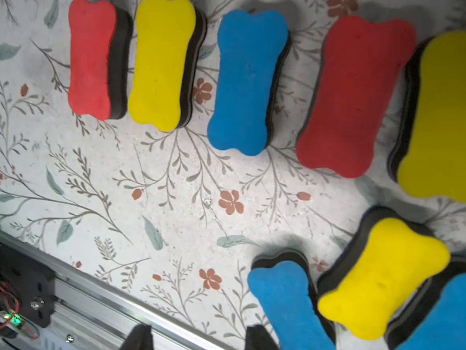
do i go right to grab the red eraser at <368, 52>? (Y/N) Y.
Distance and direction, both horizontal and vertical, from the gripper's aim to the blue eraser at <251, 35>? 2.5 centimetres right and 9.1 centimetres up, then it's aligned.
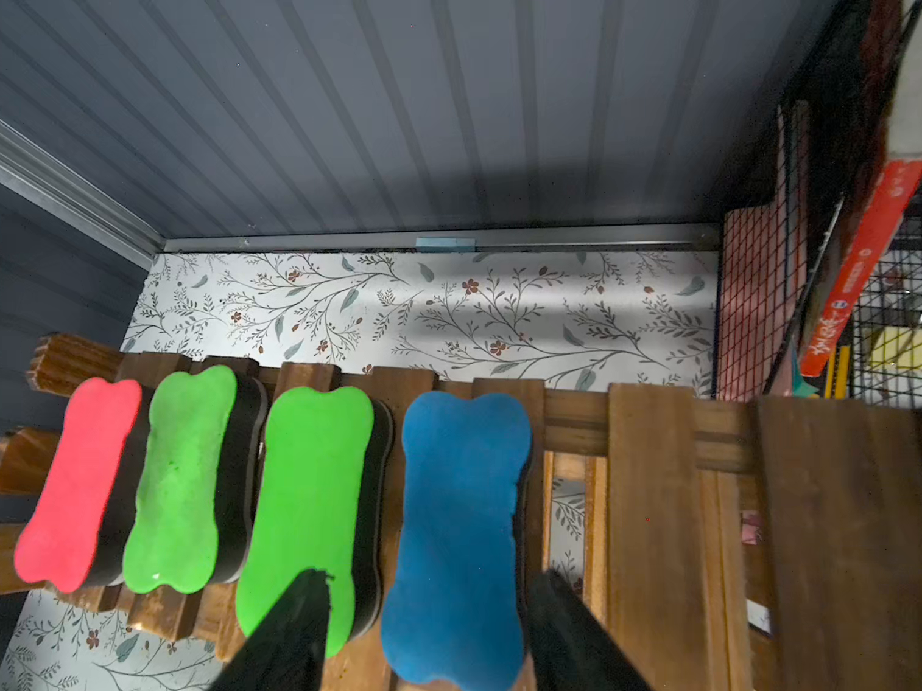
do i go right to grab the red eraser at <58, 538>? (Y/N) N.
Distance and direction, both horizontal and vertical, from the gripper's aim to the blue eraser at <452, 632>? 0.5 centimetres right and 1.6 centimetres down, then it's aligned.
